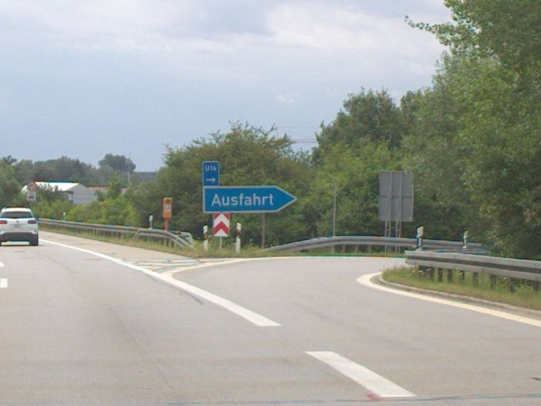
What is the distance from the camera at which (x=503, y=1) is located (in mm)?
48413

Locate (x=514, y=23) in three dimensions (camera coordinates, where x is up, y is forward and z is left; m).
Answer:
(3.63, 48.53, -4.97)

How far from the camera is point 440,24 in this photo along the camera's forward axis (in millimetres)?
49058

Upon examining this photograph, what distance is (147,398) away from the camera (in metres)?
19.9

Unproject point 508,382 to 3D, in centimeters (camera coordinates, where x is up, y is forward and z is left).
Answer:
(-160, 2139, -214)

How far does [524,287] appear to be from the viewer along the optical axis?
40653 millimetres

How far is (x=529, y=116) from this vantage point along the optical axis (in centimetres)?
5215

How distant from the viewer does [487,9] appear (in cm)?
4846

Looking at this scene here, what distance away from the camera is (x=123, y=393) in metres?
20.6

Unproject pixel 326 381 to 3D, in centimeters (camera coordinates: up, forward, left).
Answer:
(-162, 2161, -51)

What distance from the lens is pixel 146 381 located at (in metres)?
21.7

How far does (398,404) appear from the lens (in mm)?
19435
